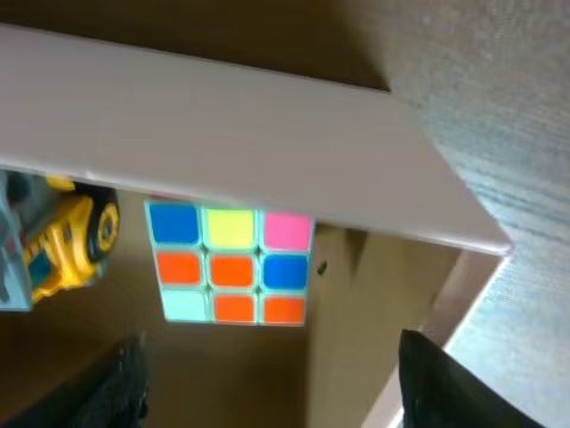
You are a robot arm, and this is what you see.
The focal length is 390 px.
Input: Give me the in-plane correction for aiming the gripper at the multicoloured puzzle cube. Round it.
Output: left by 1 centimeter; up by 0 centimeters
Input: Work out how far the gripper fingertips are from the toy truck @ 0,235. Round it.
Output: about 9 centimeters
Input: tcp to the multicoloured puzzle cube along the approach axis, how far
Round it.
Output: about 4 centimeters
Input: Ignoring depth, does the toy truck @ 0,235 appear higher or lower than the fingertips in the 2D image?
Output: higher
